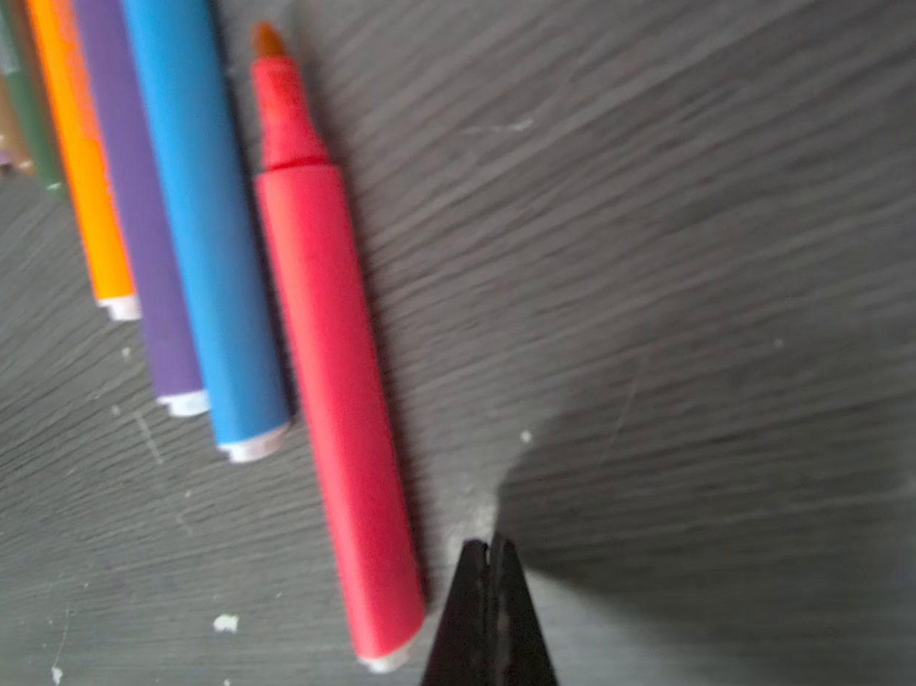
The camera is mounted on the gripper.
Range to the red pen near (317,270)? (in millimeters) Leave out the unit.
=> 96
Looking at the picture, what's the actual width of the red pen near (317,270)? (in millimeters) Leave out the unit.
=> 16
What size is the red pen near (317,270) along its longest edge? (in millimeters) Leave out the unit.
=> 128
